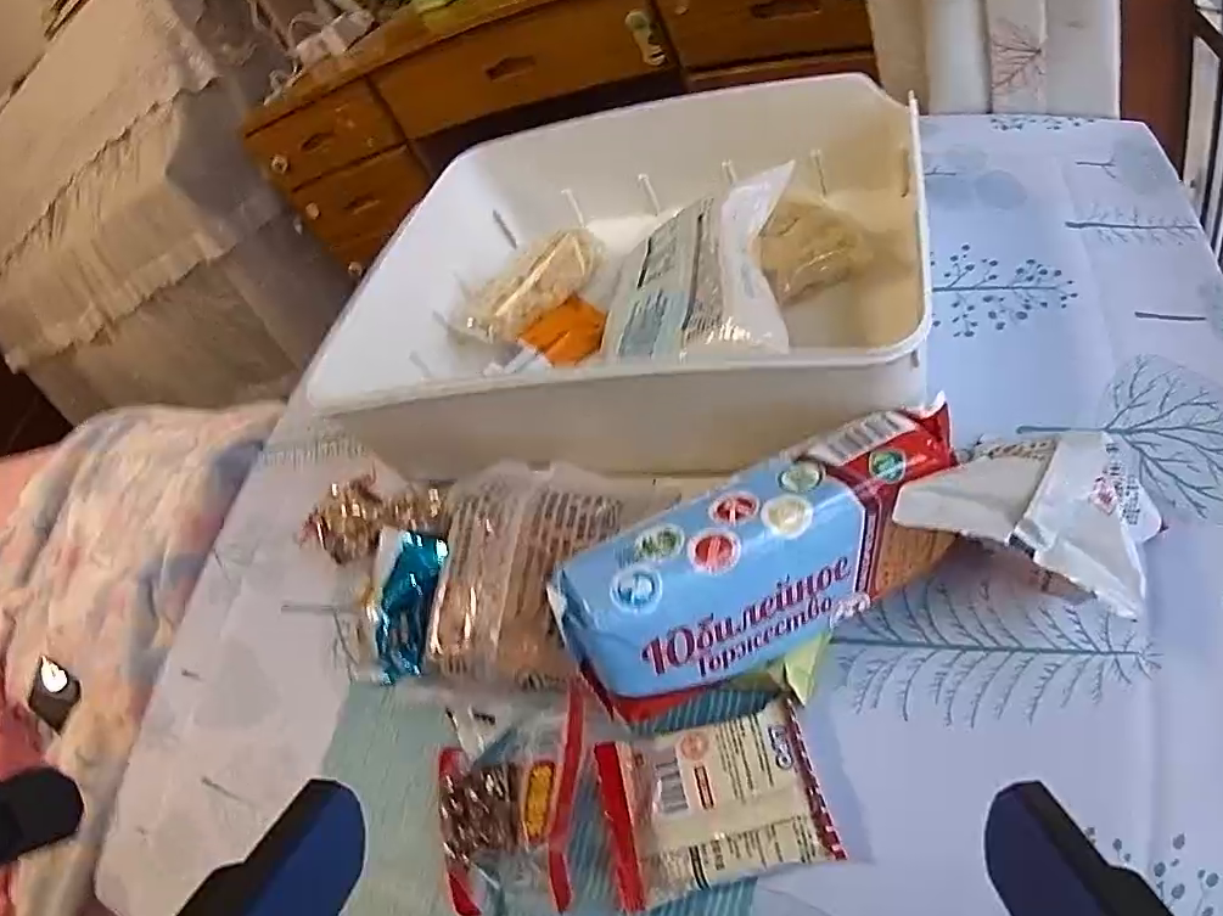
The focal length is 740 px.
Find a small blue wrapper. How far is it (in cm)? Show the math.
Pixel: (404, 608)
Opposite edges: (393, 683), (420, 531)
Apparent size = √((420 - 393)² + (683 - 531)²) = 154 px
True size ≈ 7.7 cm
Distance from the camera = focal length × true size / apparent size = 740 × 7.7 / 154 = 37.0 cm
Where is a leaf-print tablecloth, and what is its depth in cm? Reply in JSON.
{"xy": [1097, 704], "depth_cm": 25.1}
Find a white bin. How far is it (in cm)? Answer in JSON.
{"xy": [622, 425], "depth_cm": 32.7}
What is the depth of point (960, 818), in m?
0.250
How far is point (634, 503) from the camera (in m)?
0.322
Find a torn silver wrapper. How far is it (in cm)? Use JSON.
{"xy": [1060, 510], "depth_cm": 22.2}
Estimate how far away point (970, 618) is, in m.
0.286
